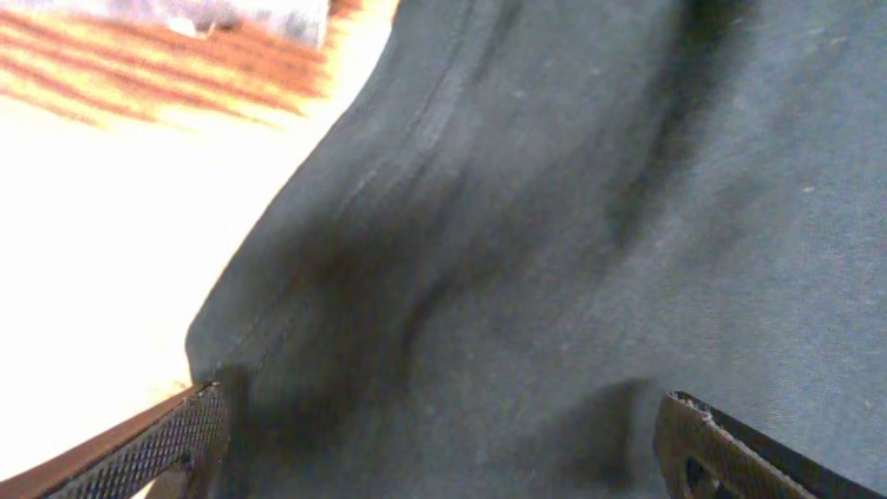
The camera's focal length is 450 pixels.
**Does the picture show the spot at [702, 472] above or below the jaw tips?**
below

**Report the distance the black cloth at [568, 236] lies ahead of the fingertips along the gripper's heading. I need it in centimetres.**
4

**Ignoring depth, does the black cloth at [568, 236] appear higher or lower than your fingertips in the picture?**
higher

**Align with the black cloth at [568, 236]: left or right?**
right

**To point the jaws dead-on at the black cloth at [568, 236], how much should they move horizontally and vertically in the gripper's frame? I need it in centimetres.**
3 right, 2 up

